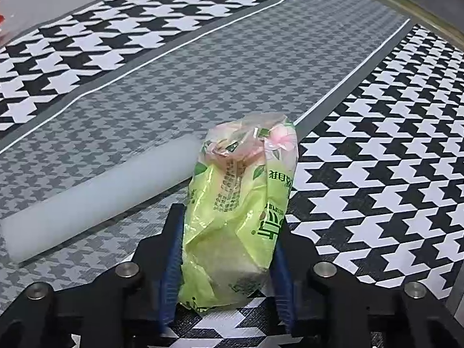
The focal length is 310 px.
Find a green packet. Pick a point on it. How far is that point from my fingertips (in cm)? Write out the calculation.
Where the fingertips would meet: pixel (224, 212), depth ≈ 13.1 cm
Green packet: pixel (240, 214), depth ≈ 10.0 cm
Ahead = object depth − fingertip depth = 10.0 − 13.1 = -3.1 cm
Right of the fingertips ≈ 0.6 cm
Down from the fingertips ≈ -0.7 cm
Distance = √(ahead² + right² + down²) = √((-3.1)² + 0.6² + (-0.7)²) = 3.2 cm
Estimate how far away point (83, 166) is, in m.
0.147
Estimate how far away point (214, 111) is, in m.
0.176
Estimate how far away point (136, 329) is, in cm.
6.5
